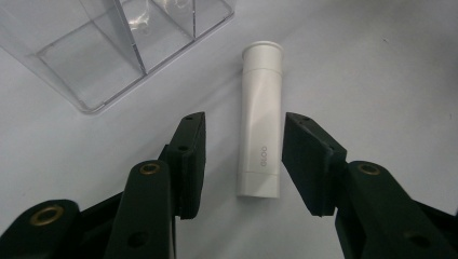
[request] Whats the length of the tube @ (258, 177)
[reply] About 91 mm.
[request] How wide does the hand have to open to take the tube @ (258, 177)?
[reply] 22 mm, roughly.
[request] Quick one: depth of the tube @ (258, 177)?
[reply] Estimated at 126 mm.
